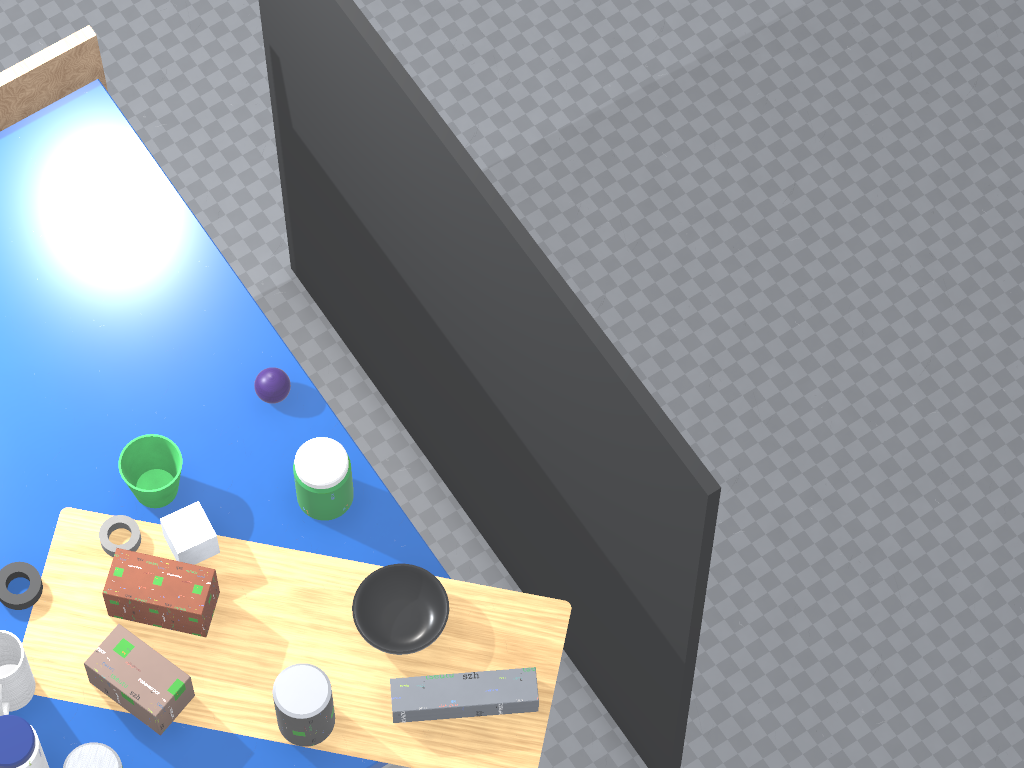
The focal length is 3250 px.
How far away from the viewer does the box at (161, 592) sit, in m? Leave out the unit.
4.17
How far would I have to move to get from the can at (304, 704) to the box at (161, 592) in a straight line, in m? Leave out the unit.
0.25
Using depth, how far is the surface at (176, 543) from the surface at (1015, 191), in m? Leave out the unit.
1.91
